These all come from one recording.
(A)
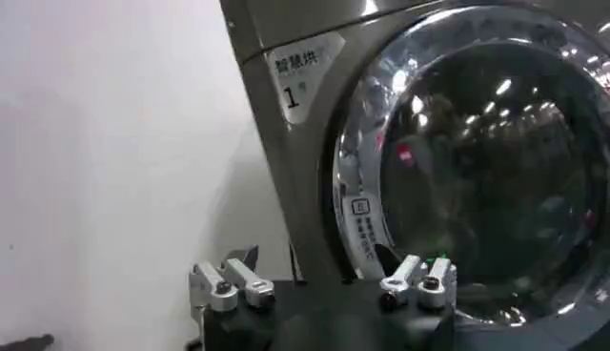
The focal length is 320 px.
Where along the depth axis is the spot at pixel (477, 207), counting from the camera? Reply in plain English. About 51.5 cm.
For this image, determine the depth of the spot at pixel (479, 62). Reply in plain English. Its depth is about 49.6 cm.
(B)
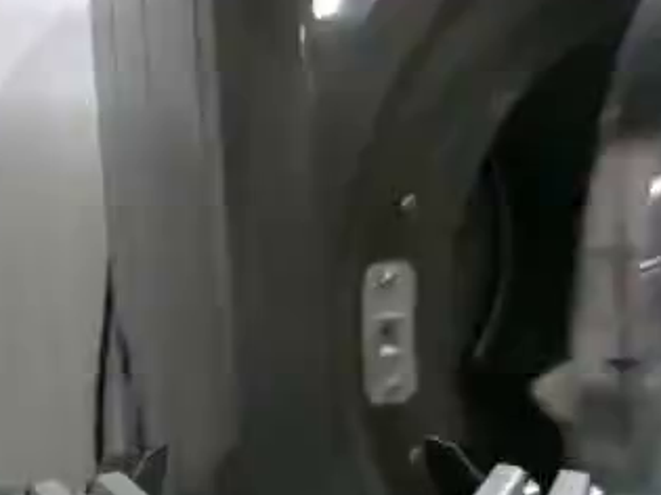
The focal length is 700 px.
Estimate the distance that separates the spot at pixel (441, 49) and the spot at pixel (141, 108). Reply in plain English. They're about 29.8 cm apart.
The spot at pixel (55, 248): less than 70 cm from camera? no
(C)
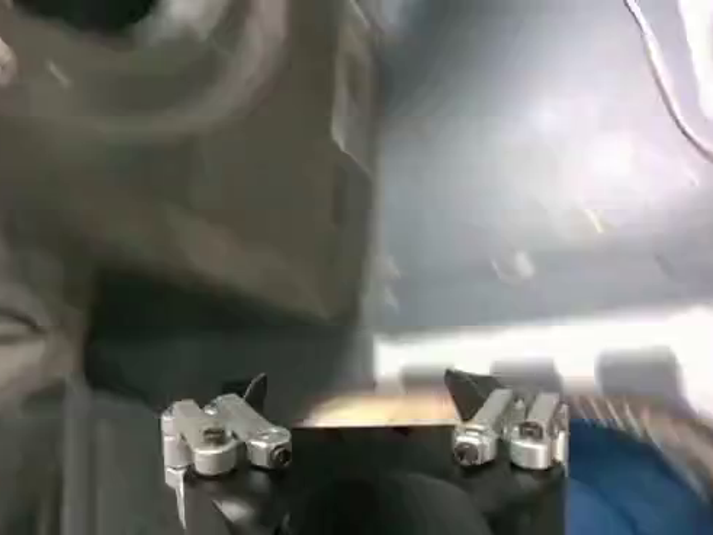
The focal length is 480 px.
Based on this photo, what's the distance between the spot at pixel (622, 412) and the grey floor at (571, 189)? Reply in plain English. Estimated: 24.1 cm.
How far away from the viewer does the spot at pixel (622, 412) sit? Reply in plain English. Somewhere near 28.1 cm.
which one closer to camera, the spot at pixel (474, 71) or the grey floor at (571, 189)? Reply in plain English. The grey floor at (571, 189), by the look of it.
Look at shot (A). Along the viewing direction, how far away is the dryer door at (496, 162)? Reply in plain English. Maybe 51.4 cm.
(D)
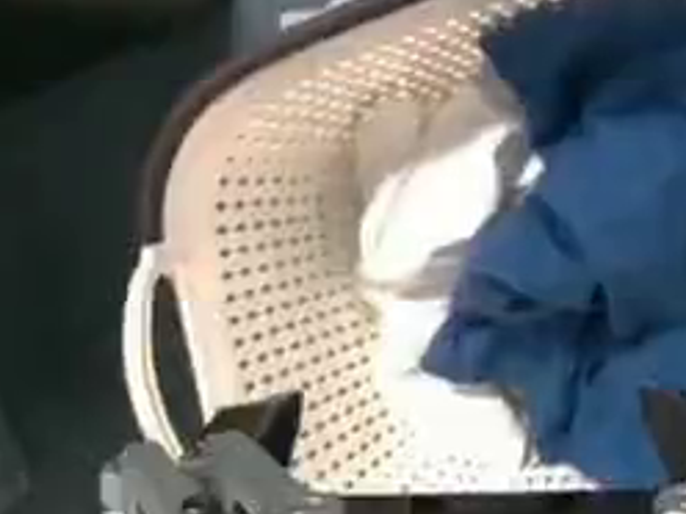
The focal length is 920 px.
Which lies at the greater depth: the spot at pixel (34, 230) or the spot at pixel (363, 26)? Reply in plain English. The spot at pixel (34, 230) is further.
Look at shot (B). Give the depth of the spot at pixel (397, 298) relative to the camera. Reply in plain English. About 41.3 cm.
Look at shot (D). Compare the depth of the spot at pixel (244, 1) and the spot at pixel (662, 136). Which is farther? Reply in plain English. The spot at pixel (244, 1), it's more distant.
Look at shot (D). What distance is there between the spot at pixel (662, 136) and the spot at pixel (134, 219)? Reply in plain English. It comes to 34.9 cm.
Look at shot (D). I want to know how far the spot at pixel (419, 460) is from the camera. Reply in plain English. Around 48.4 cm.
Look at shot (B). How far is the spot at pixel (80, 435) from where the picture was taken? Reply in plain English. Somewhere near 103.7 cm.
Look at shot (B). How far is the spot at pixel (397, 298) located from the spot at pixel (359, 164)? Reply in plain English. My estimate is 8.1 cm.
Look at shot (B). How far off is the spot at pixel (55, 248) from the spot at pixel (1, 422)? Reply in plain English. 27.3 cm or so.
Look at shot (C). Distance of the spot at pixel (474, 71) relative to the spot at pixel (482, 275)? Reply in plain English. Roughly 23.5 cm in a straight line.
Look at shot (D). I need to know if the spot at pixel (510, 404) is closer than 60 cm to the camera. yes
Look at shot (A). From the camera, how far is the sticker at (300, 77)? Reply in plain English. I'd say 49.5 cm.
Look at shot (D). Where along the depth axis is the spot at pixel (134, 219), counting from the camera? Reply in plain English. Approximately 58.0 cm.
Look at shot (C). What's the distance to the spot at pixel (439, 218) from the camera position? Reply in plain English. Somewhere near 52.2 cm.
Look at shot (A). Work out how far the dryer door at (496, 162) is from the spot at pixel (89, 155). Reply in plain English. About 126.4 cm.
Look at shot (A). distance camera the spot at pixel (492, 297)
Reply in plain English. I'd say 49.8 cm.
